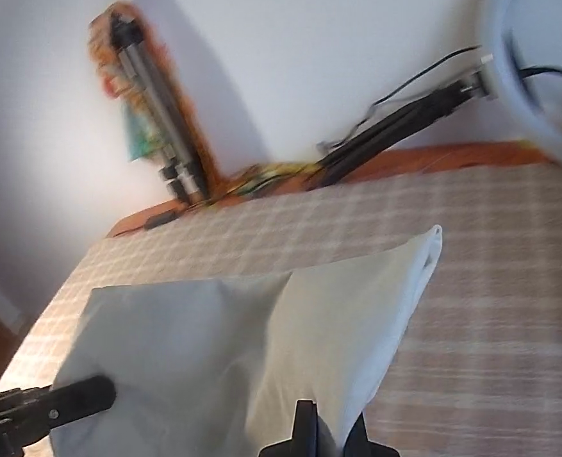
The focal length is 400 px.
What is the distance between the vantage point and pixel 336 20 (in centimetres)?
42.5

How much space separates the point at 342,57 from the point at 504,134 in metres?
0.217

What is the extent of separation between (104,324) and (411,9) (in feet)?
1.404

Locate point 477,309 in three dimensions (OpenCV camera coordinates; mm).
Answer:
(136, 53, 247)

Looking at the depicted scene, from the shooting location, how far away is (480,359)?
0.216m

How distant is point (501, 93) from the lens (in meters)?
0.342

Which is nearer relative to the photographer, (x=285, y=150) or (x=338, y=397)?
(x=338, y=397)

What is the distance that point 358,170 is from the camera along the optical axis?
1.585 feet

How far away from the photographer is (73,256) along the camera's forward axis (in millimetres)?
976

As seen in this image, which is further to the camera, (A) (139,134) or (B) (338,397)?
(A) (139,134)

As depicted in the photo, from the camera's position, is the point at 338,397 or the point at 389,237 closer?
the point at 338,397

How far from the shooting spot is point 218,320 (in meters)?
0.180

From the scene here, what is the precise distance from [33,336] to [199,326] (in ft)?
1.813

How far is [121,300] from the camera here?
7.91 inches

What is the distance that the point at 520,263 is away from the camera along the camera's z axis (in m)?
0.260

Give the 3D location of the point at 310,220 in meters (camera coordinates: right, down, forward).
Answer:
(0.032, -0.009, 0.430)

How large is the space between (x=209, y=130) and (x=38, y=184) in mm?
540
